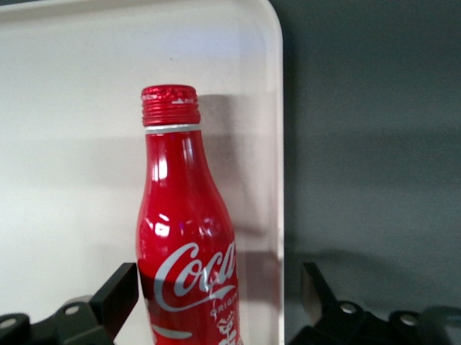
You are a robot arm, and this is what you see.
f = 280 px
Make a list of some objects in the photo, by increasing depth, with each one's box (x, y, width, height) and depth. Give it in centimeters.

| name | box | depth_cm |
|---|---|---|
| red Coca-Cola bottle | [136, 85, 106, 260] | 12.7 |
| white plastic tray | [0, 0, 283, 345] | 18.4 |

